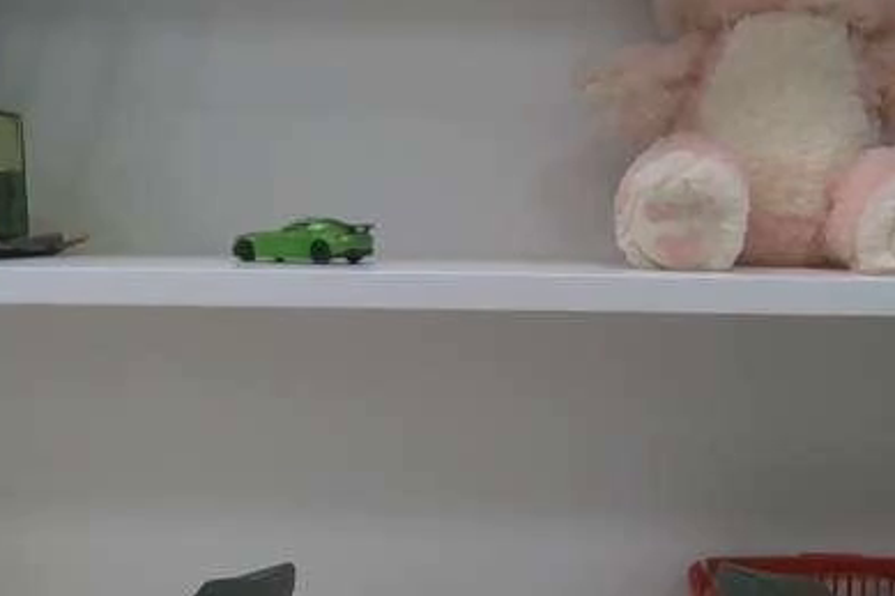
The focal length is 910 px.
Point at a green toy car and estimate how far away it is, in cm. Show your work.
Position in the image: (309, 238)
Endpoints: (233, 240), (373, 240)
Apparent span = 373 − 233 = 140 px
Real span ≈ 8.1 cm
Distance = focal length × real span / apparent span = 910 × 8.1 / 140 = 52.6 cm
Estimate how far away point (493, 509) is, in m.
0.70
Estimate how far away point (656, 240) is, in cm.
47.4
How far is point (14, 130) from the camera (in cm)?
56.4
